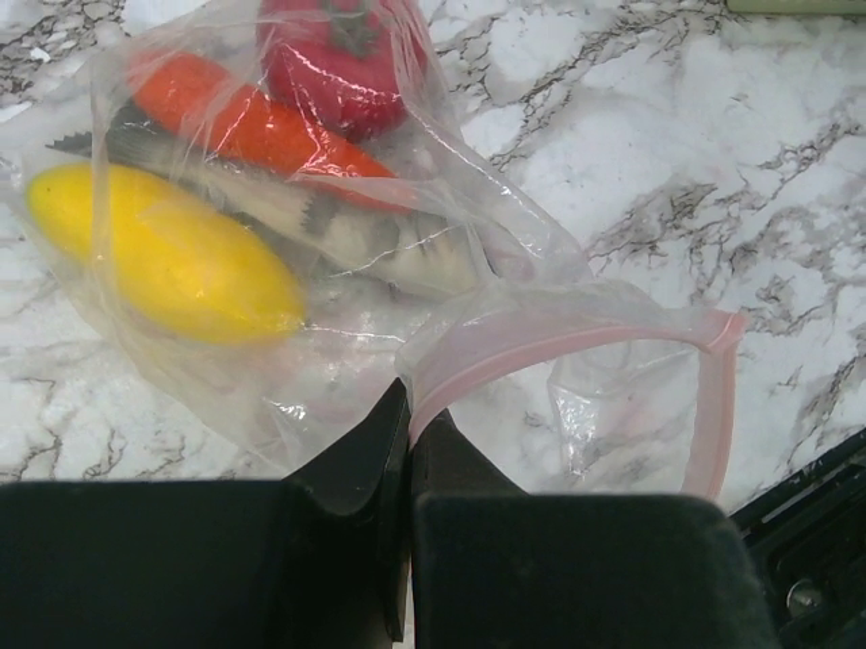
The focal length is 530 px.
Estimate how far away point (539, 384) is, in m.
0.318
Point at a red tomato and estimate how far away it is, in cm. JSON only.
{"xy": [332, 68], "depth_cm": 26.3}
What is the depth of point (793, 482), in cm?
36.9
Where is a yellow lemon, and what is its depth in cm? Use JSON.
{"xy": [191, 267], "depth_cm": 23.4}
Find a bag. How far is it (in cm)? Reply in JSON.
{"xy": [251, 189], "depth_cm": 25.8}
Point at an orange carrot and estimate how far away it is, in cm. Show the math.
Pixel: (179, 87)
Opposite edges: (131, 66), (353, 177)
Size in the image = sqrt((353 - 131)**2 + (177 - 66)**2) = 248 px
True size ~ 11.5 cm
Depth = focal length * true size / size in the image = 530 * 11.5 / 248 = 24.6 cm
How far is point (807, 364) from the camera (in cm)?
37.4
